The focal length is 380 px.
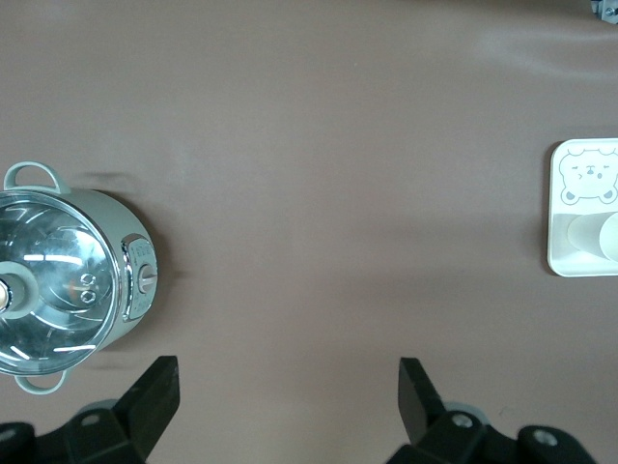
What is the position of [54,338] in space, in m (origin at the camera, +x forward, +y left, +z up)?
(0.530, 0.368, -0.147)

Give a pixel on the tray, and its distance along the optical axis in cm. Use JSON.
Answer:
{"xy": [579, 266], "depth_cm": 60.9}

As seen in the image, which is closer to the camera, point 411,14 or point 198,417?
point 411,14

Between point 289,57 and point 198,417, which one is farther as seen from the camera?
point 198,417

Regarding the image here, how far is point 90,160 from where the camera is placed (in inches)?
23.26

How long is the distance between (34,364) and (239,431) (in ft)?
1.078

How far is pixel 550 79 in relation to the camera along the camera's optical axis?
23.13 inches

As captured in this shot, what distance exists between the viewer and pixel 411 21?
1.891 ft

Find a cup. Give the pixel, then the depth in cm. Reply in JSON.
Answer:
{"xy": [583, 237], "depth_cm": 57.3}

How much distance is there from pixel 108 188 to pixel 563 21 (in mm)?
763

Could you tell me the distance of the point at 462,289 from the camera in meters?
0.618

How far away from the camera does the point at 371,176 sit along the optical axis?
599 mm

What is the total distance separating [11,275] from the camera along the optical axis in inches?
16.89

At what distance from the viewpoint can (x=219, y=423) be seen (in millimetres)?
636

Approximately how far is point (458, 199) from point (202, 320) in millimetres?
463

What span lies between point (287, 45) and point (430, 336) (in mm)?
522

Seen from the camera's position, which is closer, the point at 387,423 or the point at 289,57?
the point at 289,57

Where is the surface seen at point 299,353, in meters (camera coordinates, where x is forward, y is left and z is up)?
(0.625, 0.020, -0.196)

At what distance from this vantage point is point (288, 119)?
1.931 ft
